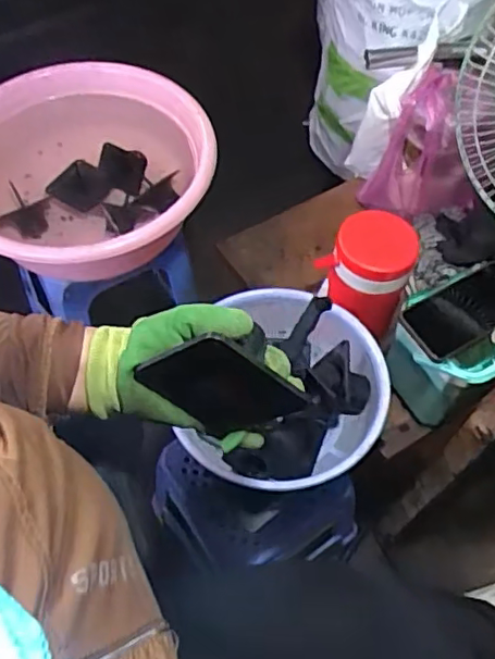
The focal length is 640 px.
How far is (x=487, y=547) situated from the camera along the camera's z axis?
1264 millimetres

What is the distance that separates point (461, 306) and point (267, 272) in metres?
0.315

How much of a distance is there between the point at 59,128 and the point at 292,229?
0.466 meters

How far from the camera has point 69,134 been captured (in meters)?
1.143

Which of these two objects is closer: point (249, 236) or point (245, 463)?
point (245, 463)

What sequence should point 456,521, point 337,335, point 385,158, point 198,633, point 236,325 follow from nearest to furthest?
point 236,325, point 198,633, point 337,335, point 385,158, point 456,521

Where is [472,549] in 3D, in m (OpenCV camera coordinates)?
(0.434, 0.425, 1.273)

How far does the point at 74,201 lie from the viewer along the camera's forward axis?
1.076 meters

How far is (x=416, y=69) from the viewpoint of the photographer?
0.995 m

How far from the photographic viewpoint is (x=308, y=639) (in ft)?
2.283

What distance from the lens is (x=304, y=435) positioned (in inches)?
29.96

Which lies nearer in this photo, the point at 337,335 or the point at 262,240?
the point at 337,335

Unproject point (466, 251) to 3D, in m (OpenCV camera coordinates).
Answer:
(0.319, -0.114, 0.946)

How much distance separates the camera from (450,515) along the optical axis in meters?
1.376

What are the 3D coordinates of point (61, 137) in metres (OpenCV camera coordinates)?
(-0.337, -0.348, 1.142)

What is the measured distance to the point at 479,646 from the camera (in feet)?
2.327

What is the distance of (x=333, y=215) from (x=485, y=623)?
63.1 cm

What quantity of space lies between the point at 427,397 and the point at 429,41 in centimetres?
55.3

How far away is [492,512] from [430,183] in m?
0.708

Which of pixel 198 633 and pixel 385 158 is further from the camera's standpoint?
pixel 385 158

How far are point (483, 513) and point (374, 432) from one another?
2.436ft

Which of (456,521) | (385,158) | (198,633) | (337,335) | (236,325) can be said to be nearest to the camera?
(236,325)

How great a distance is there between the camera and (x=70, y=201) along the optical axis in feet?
3.541
